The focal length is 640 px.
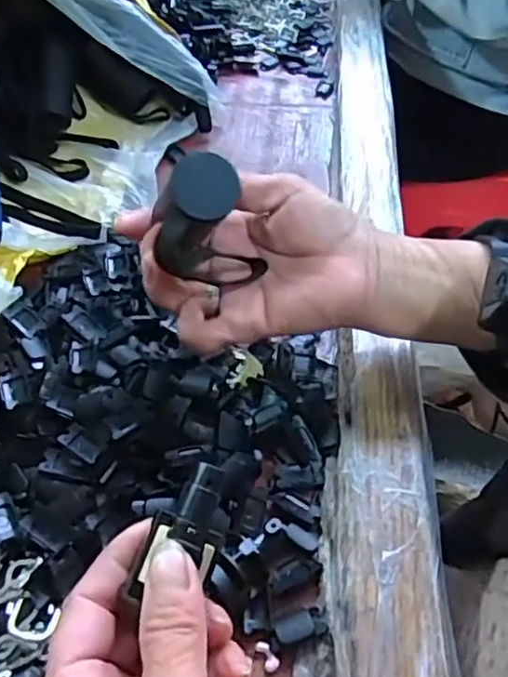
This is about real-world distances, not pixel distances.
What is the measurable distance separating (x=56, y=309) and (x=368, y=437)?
18.1cm

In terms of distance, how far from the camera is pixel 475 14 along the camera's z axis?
57.8 centimetres

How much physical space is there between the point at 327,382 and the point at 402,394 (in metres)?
0.04

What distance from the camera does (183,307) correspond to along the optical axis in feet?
0.95

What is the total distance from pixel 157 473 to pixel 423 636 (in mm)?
127

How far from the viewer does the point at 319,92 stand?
57.2 cm

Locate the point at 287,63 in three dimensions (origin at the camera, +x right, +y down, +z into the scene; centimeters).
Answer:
(3.3, -26.6, 59.9)

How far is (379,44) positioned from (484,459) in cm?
39.4

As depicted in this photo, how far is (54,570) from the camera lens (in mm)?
269

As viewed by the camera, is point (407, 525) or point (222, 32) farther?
point (222, 32)

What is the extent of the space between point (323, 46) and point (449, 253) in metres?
0.40

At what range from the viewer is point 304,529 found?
11.75 inches

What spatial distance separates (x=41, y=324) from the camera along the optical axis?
334mm

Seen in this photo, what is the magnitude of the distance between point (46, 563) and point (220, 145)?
0.34 m

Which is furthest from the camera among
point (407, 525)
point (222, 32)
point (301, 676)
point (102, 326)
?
point (222, 32)

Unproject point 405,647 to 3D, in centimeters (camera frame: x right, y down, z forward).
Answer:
(5.8, 11.8, 26.1)

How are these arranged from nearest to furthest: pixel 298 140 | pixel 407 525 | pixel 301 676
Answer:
pixel 301 676
pixel 407 525
pixel 298 140

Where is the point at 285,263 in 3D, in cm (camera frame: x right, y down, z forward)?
(1.5, -3.8, 31.6)

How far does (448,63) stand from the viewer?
0.73 m

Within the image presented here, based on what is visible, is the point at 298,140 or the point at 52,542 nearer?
the point at 52,542

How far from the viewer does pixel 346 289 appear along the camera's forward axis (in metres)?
0.30

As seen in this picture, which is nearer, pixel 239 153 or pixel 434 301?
pixel 434 301

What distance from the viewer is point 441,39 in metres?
0.72
